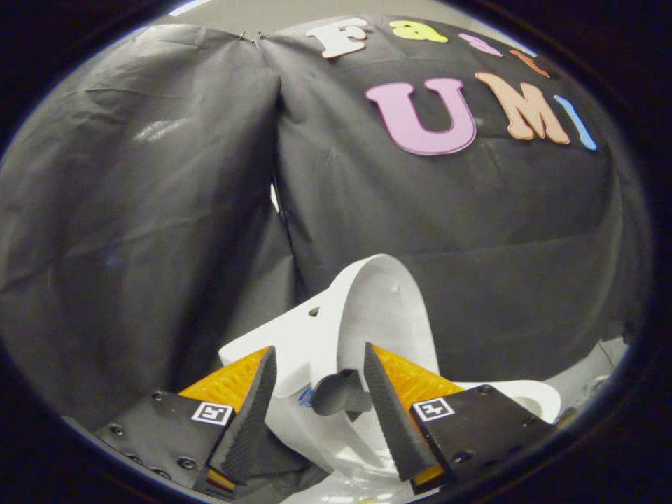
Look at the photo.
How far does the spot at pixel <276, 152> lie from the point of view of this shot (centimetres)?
Close to 65.9 centimetres.
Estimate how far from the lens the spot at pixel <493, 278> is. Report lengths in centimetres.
Looks like 56.5 centimetres.
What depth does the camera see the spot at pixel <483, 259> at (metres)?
0.568 metres or so.
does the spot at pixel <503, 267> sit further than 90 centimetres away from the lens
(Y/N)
N
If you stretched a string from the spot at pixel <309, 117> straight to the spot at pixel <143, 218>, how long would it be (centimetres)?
~60.0 centimetres
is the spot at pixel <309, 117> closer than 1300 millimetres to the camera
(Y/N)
Y
